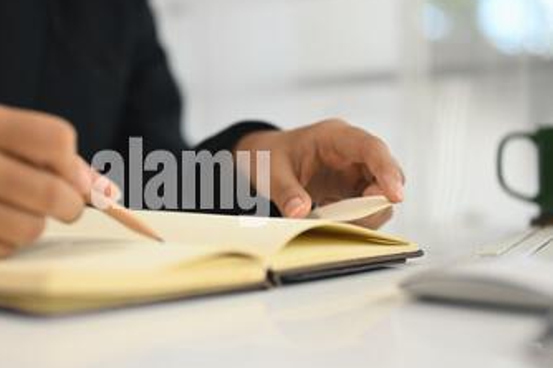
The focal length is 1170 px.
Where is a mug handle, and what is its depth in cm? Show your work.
Position in the image: (500, 166)
Edges: (510, 135), (515, 198)
Span in the image = √((515 − 510)² + (198 − 135)²) = 63 px
True span ≈ 4.9 cm
Depth = focal length × true span ÷ span in the image = 1170 × 4.9 ÷ 63 = 91.0 cm
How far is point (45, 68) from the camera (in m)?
0.923
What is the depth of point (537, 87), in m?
1.438
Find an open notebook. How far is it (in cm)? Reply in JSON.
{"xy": [144, 262], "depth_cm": 47.4}
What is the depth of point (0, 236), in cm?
49.6
